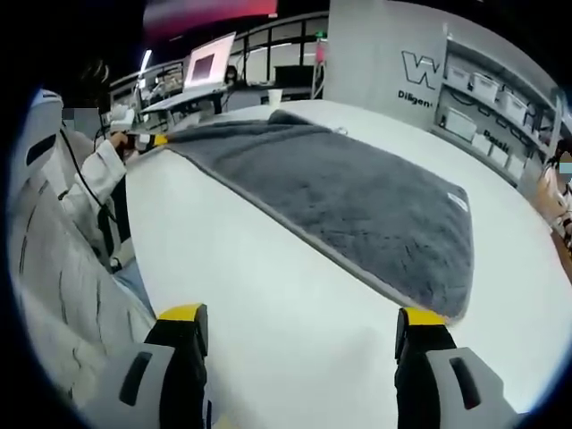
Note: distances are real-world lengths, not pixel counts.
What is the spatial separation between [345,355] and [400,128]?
88.1 cm

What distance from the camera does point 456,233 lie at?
20.6cm

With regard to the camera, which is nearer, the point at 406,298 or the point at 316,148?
the point at 406,298

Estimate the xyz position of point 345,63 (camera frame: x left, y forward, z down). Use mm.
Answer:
(-715, 1999, -2339)

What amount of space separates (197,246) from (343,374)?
18.9 cm

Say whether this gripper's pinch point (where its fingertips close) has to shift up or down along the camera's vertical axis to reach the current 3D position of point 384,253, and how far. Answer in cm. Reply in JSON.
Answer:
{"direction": "up", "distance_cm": 2.3}

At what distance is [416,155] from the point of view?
0.429m

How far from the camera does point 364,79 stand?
6.640ft

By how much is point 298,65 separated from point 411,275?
3883 millimetres

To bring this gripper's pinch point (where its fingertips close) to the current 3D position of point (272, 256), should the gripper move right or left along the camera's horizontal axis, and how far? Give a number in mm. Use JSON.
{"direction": "left", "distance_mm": 36}

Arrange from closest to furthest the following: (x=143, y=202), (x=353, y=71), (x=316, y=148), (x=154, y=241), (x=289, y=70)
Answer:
(x=154, y=241), (x=143, y=202), (x=316, y=148), (x=353, y=71), (x=289, y=70)

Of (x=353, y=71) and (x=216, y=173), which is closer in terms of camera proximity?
(x=216, y=173)

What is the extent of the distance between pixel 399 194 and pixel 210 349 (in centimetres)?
31.1

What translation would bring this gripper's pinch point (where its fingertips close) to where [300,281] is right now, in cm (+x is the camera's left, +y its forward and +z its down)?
(0.8, 3.8, -0.1)

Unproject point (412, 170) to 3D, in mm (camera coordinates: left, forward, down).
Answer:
(-245, 338, -111)

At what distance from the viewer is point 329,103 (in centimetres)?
100.3

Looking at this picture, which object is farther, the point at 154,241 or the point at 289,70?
the point at 289,70

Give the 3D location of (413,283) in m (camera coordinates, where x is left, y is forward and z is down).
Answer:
(-0.115, 0.155, 0.061)

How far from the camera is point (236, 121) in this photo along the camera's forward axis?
0.442 m

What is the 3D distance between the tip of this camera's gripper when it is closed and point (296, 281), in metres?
0.040

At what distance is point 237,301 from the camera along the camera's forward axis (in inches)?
5.82

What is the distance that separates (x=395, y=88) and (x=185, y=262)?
9.573 ft

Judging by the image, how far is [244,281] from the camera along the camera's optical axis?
0.535ft

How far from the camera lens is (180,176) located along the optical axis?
0.982 ft

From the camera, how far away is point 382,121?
2.341ft

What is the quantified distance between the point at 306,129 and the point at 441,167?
0.387 m

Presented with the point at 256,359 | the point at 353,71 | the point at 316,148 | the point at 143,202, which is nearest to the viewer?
the point at 256,359
